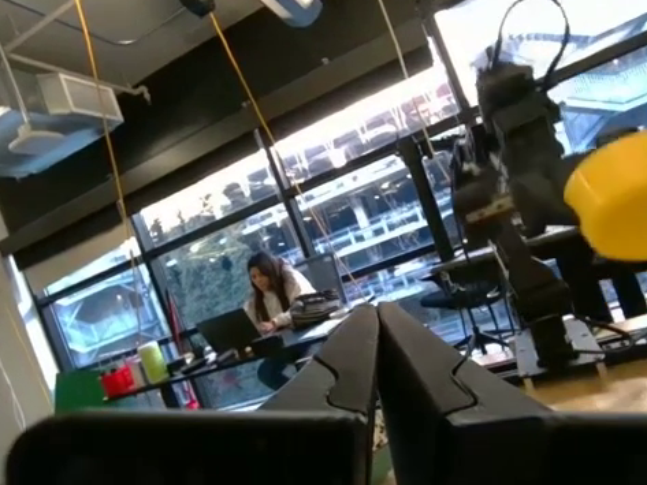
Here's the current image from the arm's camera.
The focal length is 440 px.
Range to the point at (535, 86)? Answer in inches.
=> Roughly 18.6 in from the viewpoint.
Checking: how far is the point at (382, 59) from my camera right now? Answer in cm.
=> It's 294.3 cm away.
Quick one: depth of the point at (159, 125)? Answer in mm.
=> Estimated at 3464 mm.
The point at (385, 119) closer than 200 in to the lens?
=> Yes
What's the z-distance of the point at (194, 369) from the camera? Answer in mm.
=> Roughly 2304 mm from the viewpoint.
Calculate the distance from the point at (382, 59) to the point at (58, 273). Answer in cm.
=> Straight line: 326.8 cm.
